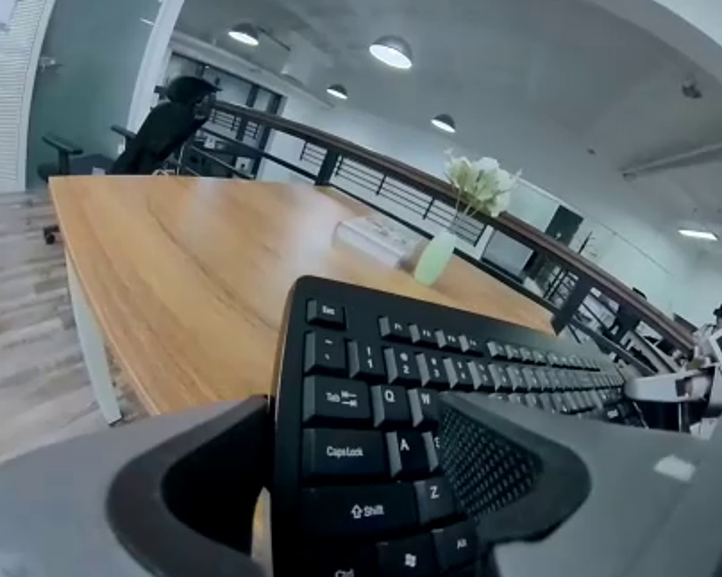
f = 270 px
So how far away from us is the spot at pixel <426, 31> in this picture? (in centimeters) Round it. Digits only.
317
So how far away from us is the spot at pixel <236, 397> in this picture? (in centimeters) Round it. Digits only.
20
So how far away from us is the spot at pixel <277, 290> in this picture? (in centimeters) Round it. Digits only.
35
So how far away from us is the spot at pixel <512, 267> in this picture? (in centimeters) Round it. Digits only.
660
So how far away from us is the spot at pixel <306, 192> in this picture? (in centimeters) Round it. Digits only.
90
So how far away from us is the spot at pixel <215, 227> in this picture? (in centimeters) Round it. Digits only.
42
